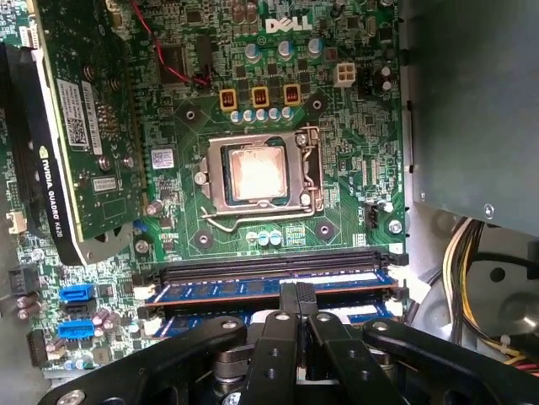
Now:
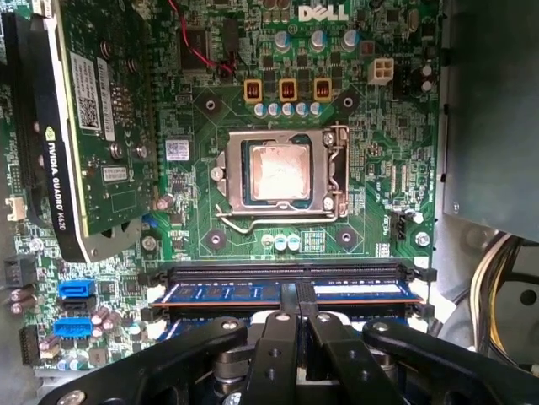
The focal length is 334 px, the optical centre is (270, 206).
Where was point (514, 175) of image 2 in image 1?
[465, 162]
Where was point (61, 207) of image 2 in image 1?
[57, 217]
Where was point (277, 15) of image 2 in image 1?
[246, 29]
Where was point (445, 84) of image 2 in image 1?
[406, 82]
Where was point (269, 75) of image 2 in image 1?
[243, 84]
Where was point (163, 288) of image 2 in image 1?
[156, 287]
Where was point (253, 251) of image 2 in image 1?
[239, 247]
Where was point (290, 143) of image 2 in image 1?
[265, 146]
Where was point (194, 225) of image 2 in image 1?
[182, 227]
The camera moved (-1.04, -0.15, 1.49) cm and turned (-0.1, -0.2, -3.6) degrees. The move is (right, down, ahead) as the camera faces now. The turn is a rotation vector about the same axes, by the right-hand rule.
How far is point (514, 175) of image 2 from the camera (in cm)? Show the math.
Same point in image 1: (465, 162)
Lens distortion: small
Without the rotation = (465, 162) rotated by (0.1, 0.2, 3.6) degrees = (469, 174)
Disparity in x = 469 - 514 = -45 px
Pixels from centre = 469 - 270 = 199 px
Depth = (focal length * move right - pixels from centre * move ahead) / disparity = (334 * (-1.04) - 199 * 1.49) / (-45) = (-347.36 - 296.51) / (-45) = -643.87 / (-45) = 14.3 cm
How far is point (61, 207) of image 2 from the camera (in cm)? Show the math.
Same point in image 1: (57, 217)
Lens distortion: small
Without the rotation = (57, 217) rotated by (0.1, 0.2, 3.6) degrees = (58, 203)
Disparity in y = 203 - 207 = -4 px, too small to triangulate
Estimated depth: about 12.0 cm
